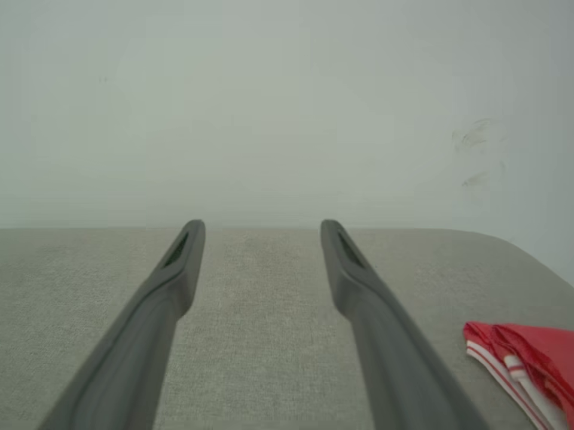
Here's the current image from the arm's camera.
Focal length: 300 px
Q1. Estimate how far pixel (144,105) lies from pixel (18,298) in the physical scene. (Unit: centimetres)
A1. About 43.0 cm.

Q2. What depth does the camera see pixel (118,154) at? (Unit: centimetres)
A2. About 62.3 cm.

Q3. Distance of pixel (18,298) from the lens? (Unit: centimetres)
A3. About 30.0 cm.

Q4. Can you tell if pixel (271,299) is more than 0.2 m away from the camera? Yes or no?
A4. Yes.

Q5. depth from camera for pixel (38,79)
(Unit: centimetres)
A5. About 56.2 cm.

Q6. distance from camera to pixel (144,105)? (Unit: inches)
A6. About 22.9 in.

